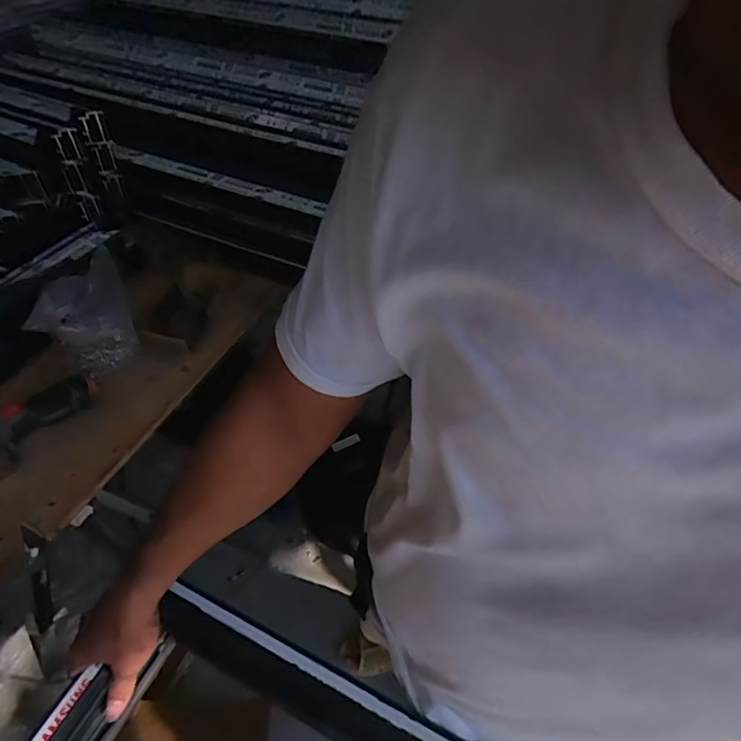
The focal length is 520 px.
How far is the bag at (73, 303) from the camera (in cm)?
82.4
